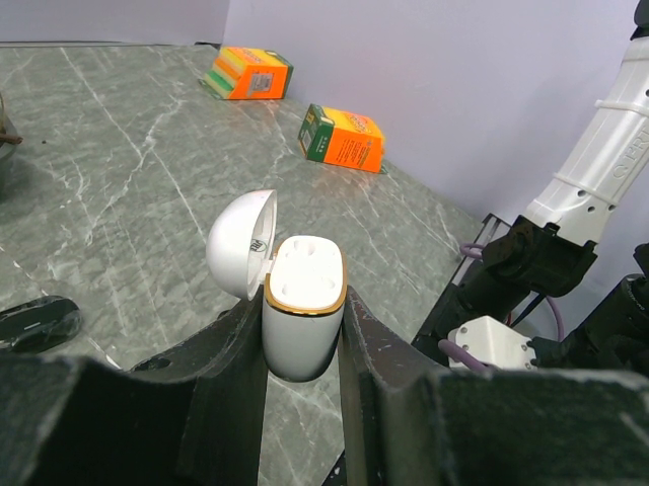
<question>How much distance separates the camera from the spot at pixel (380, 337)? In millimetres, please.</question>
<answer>94mm</answer>
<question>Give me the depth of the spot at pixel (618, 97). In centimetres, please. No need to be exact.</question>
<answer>38cm</answer>
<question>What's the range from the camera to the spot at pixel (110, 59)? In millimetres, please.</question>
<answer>666mm</answer>
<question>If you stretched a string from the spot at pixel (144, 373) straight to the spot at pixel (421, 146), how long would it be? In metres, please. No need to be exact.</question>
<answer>0.76m</answer>
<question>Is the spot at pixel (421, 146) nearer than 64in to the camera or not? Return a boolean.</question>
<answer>True</answer>
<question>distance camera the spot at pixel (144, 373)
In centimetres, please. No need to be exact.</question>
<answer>7cm</answer>
